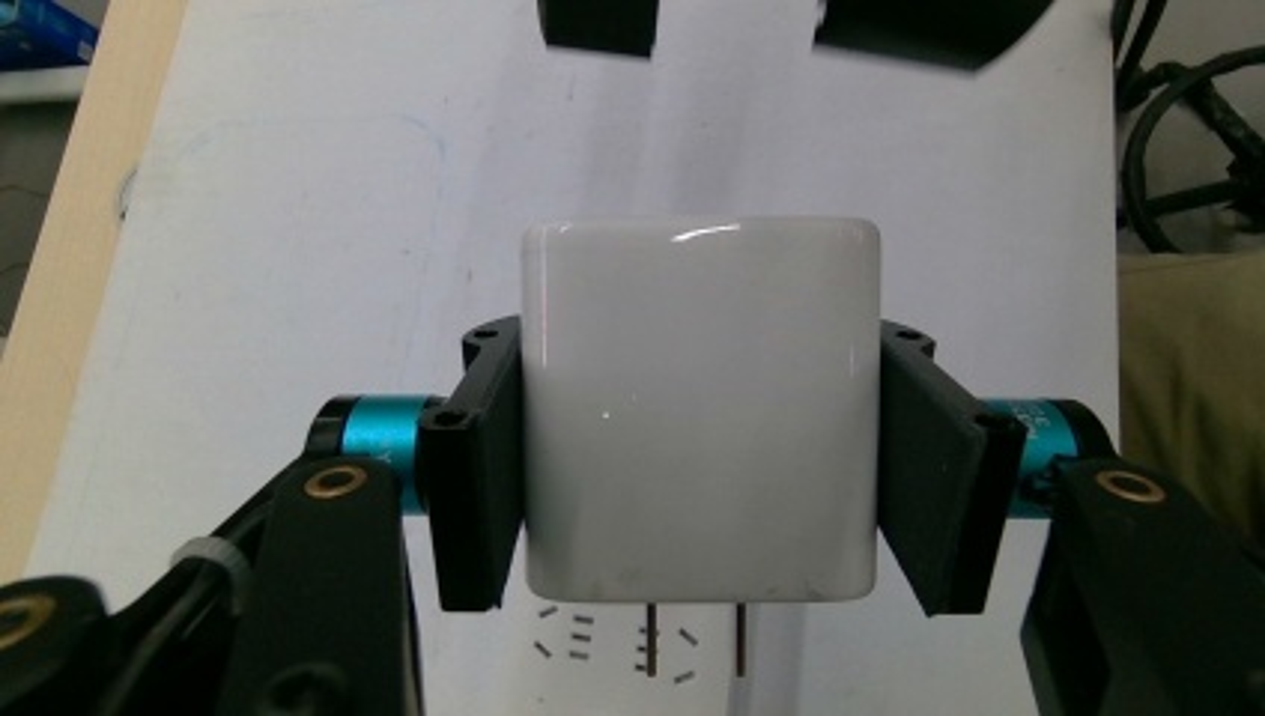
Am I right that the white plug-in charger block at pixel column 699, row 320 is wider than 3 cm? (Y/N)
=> Y
